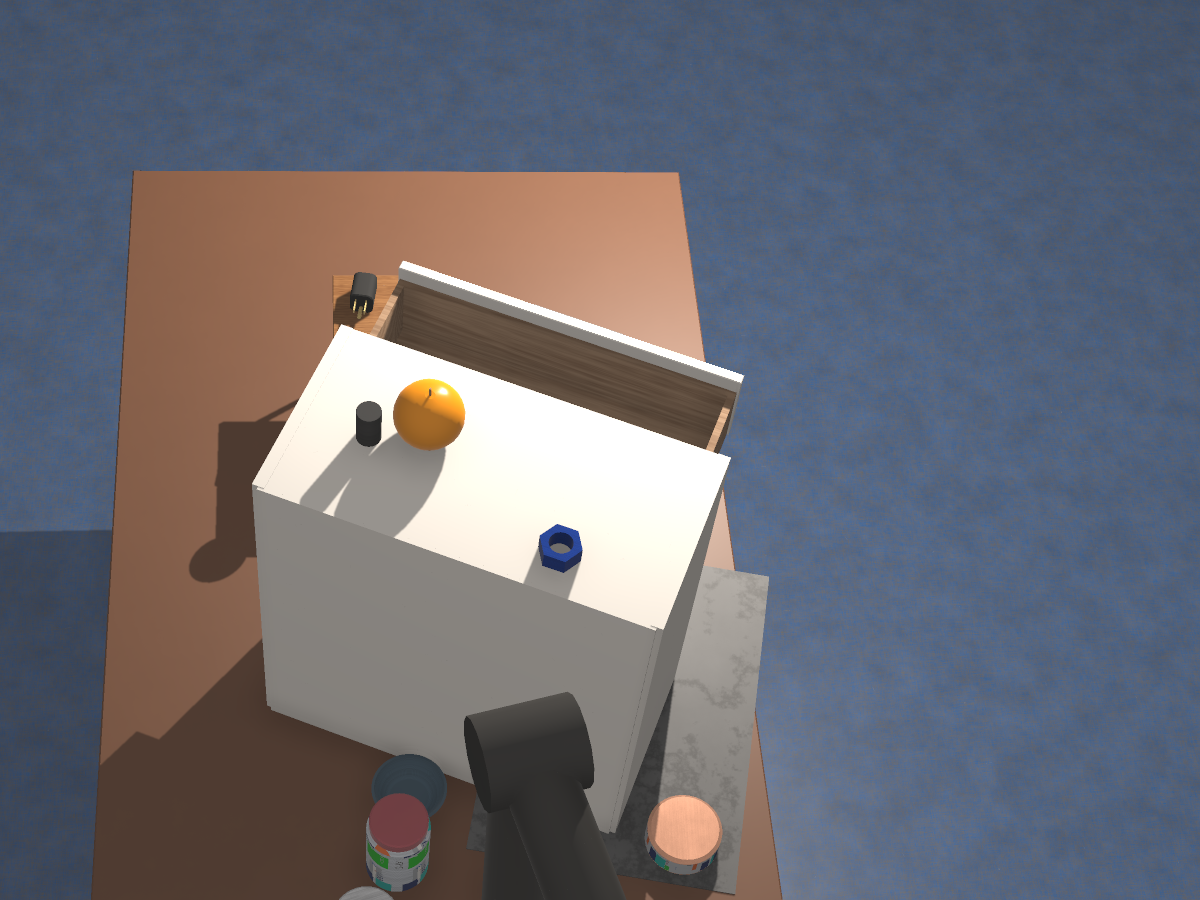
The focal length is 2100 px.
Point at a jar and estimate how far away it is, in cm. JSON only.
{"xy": [397, 842], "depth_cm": 222.1}
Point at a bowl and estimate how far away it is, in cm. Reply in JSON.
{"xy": [411, 780], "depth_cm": 238.6}
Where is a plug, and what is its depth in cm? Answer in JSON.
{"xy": [363, 293], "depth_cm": 251.4}
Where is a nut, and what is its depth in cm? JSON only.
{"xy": [564, 538], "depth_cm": 204.4}
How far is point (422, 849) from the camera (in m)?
2.246
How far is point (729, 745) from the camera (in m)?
2.455
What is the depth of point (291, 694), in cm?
237.5
